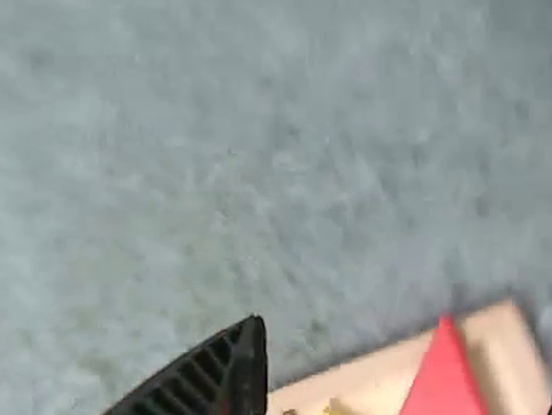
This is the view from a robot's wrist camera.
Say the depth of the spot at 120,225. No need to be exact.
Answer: It's roughly 0.36 m from the lens.
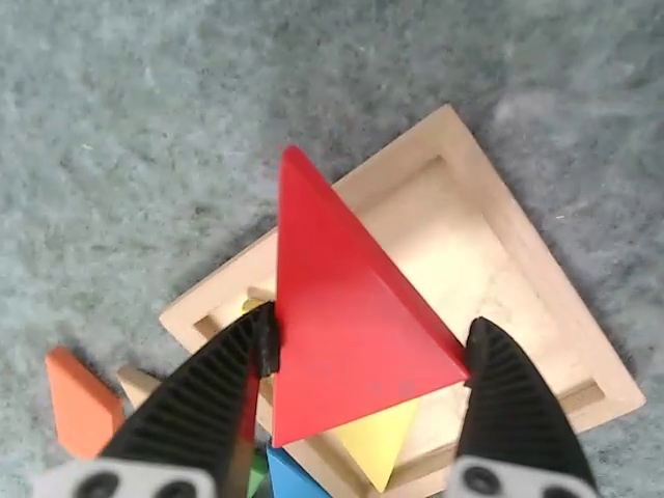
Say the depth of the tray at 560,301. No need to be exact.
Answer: It's roughly 0.16 m from the lens.
